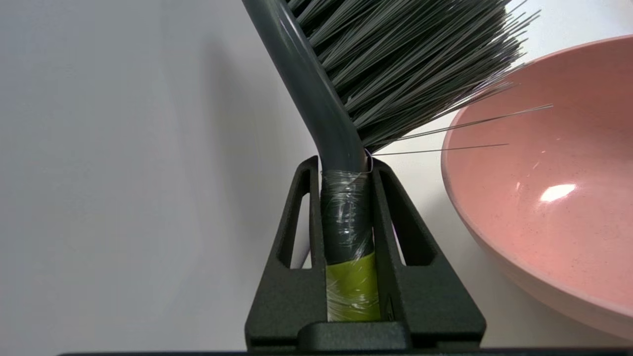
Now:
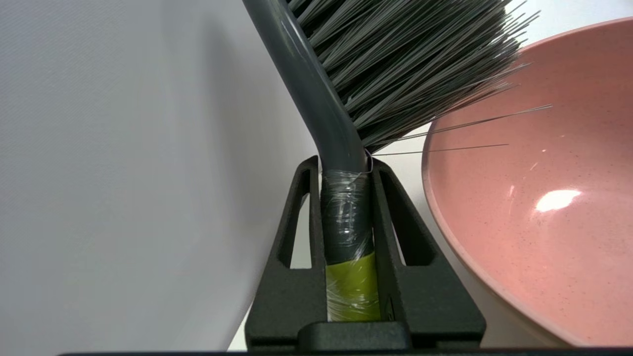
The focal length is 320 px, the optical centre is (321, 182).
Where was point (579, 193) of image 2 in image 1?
[577, 187]
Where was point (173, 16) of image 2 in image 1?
[226, 50]
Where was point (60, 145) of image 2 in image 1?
[148, 158]
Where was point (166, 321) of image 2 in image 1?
[222, 308]
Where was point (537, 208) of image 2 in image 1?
[541, 202]
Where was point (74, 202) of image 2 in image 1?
[157, 204]
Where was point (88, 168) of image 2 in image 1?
[167, 177]
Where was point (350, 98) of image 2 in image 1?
moved
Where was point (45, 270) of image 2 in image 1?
[138, 260]
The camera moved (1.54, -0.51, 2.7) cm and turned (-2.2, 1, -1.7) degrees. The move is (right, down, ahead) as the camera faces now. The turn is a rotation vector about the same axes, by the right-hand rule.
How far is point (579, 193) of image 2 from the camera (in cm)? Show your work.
In image 1: (577, 187)
Lens distortion: small
Without the rotation = (577, 187) rotated by (2.2, -1, 1.7) degrees = (568, 182)
Parallax in x = 568 − 579 = -11 px
Pixels from centre = 568 − 321 = 247 px
Depth = (focal length × move right − pixels from centre × move ahead) / parallax = (320 × 1.54 − 247 × 2.7) / (-11) = (492.8 − 666.9) / (-11) = -174.1 / (-11) = 15.8 cm
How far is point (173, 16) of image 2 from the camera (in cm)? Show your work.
In image 1: (226, 50)
Lens distortion: small
Without the rotation = (226, 50) rotated by (2.2, -1, 1.7) degrees = (222, 32)
Parallax in x = 222 − 173 = 49 px
Pixels from centre = 222 − 321 = -99 px
Depth = (focal length × move right − pixels from centre × move ahead) / parallax = (320 × 1.54 − (-99) × 2.7) / 49 = (492.8 − (-267.3)) / 49 = 760.1 / 49 = 15.5 cm
